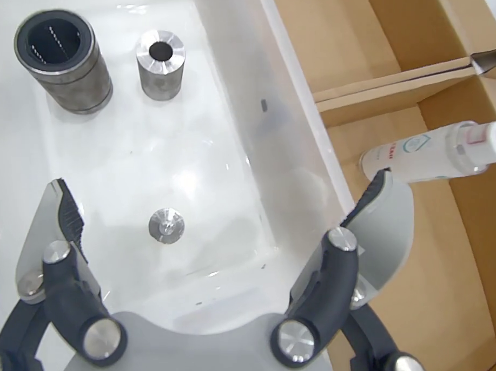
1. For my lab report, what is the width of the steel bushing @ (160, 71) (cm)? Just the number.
3.4
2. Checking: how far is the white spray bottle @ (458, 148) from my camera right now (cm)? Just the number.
16.7
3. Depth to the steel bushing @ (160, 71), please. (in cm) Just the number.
19.4
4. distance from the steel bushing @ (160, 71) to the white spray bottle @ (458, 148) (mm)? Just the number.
218
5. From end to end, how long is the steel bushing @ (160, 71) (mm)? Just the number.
59
